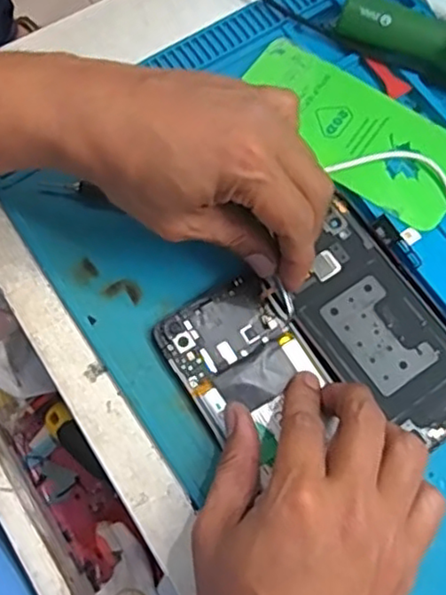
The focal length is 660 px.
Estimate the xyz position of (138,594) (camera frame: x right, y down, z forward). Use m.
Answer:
(-0.054, 0.190, 0.419)

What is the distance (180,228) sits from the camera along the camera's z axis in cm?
33.5

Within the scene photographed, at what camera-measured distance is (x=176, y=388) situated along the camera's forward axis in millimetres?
373

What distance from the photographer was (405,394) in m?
0.384

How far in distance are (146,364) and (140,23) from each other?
0.793ft

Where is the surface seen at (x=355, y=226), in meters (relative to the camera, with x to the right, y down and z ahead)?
(0.081, -0.044, 0.411)

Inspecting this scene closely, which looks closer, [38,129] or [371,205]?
[38,129]

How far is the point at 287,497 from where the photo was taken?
0.928ft

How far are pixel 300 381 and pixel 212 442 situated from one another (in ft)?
0.197

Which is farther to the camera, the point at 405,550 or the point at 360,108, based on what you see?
the point at 360,108

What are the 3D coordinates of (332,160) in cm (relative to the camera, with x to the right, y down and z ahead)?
(6.9, -8.7, 41.8)

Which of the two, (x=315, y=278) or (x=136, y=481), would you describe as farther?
(x=315, y=278)

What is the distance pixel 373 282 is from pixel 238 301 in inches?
3.34

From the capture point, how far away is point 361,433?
0.309 metres

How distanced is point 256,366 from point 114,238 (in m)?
0.117

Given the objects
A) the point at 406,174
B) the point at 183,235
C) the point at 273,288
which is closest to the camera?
the point at 183,235

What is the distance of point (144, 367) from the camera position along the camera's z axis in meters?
0.374

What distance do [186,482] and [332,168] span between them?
0.693ft

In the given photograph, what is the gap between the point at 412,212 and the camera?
41.2cm

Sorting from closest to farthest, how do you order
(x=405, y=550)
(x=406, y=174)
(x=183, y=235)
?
(x=405, y=550) < (x=183, y=235) < (x=406, y=174)

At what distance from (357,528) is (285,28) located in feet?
1.090

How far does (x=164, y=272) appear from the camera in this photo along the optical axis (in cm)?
39.3

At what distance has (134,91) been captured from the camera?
308 mm
